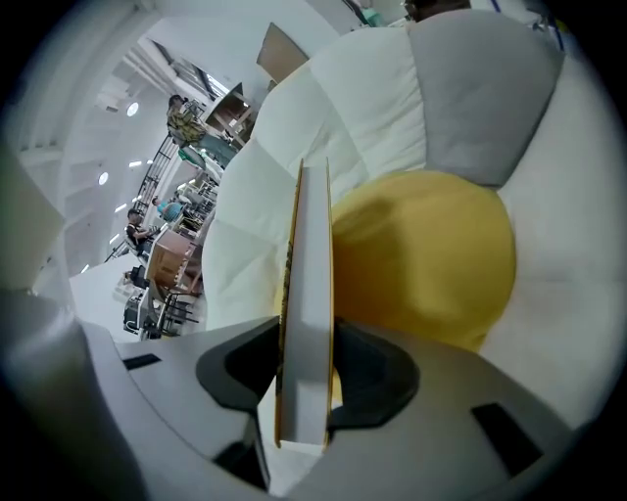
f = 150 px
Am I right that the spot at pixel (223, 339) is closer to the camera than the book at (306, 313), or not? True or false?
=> true
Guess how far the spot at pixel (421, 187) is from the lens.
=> I'd say 0.182 meters.
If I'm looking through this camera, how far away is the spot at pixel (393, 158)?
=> About 0.234 meters from the camera.
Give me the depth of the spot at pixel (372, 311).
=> I'd say 0.150 meters.
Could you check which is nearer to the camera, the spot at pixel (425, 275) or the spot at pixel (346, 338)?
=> I'd say the spot at pixel (346, 338).
